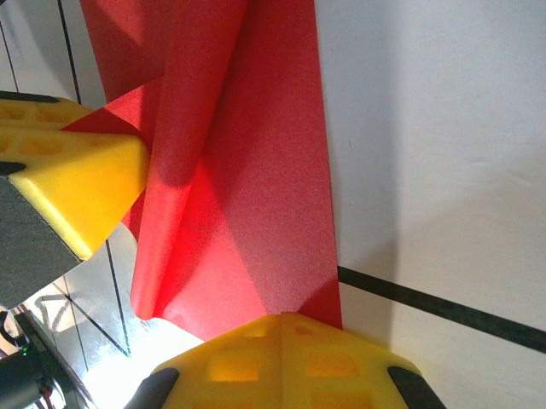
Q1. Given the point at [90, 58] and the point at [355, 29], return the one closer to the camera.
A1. The point at [355, 29] is in front.

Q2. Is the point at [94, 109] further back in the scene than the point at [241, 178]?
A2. Yes

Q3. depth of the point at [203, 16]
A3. Close to 69 millimetres.

